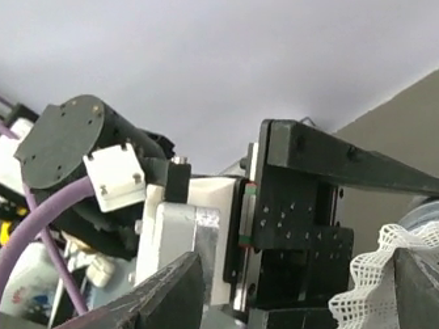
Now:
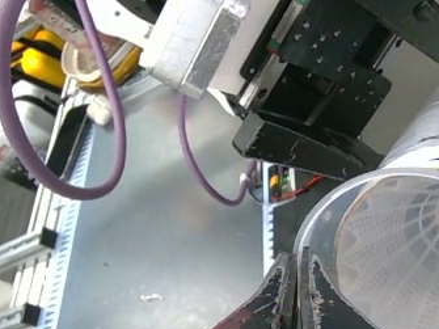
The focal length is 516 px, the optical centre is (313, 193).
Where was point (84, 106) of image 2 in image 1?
[84, 268]
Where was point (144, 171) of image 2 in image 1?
out of view
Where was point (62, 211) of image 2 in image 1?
out of view
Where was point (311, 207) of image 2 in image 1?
out of view
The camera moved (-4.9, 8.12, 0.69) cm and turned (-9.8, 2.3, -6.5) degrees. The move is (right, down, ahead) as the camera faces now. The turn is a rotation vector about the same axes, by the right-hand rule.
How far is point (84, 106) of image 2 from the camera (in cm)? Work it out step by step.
Match in image 1: (84, 268)
Lens distortion: small
Without the rotation = (84, 268) rotated by (9.8, -2.3, 6.5) degrees = (58, 152)
Parallax in y = 152 - 106 = 46 px
Pixels from centre = 152 - 193 = -41 px
Depth = (focal length · move down - pixels from centre · move ahead) / parallax = (516 · 8.12 - (-41) · 0.69) / 46 = (4189.92 - (-28.29)) / 46 = 4218.21 / 46 = 91.7 cm
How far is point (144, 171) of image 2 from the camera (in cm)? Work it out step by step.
Match in image 1: out of view, so can't triangulate
Depth by eye ≈ 74.5 cm
